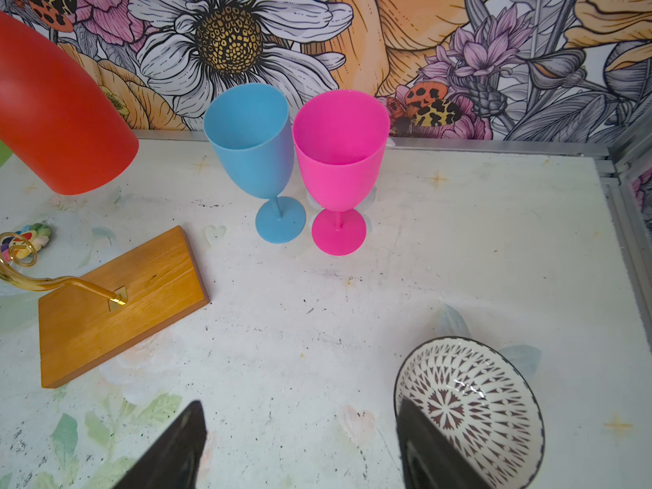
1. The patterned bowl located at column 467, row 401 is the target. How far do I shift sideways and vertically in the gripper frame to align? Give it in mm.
The gripper should go 166 millimeters to the right and 149 millimeters down.
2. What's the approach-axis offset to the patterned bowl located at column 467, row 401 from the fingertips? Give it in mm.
Something like 117 millimeters.
